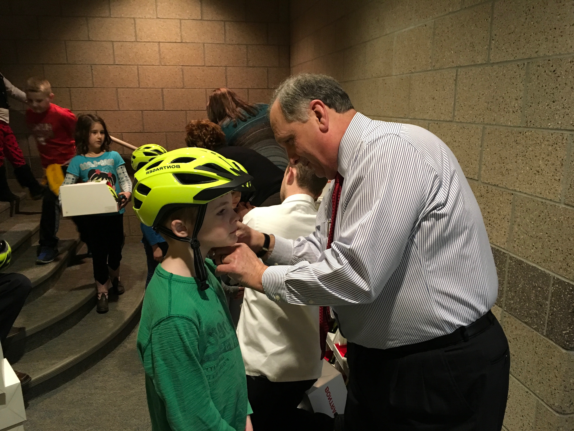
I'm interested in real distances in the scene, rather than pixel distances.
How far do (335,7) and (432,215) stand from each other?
3.40 metres

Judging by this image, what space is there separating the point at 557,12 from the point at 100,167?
131 inches

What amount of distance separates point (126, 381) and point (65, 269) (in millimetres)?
1755

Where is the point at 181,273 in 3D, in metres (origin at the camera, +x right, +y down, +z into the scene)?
(-0.31, 0.17, 1.22)

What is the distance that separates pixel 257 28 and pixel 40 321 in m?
4.45

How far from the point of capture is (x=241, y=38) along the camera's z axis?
5.62 meters

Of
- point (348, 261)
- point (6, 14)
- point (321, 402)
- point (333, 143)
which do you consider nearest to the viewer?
point (348, 261)

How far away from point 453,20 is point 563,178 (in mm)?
1075

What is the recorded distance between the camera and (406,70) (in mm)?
2656

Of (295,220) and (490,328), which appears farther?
(295,220)

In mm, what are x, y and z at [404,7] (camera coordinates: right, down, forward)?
(748, -1324, 2639)

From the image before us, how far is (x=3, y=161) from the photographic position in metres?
3.79

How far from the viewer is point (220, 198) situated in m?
1.24

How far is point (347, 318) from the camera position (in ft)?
4.44

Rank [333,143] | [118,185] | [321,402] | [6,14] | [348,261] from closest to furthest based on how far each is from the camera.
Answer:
[348,261], [333,143], [321,402], [118,185], [6,14]

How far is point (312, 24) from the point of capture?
4699 millimetres

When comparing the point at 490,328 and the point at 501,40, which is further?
the point at 501,40

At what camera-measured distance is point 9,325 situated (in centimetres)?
263

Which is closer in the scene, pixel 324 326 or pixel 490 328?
pixel 490 328

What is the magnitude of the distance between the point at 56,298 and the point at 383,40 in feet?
11.1

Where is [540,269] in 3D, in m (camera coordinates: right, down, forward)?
(1.01, 0.21, 1.64)

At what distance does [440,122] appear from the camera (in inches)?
89.2

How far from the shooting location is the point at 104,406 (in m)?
2.73
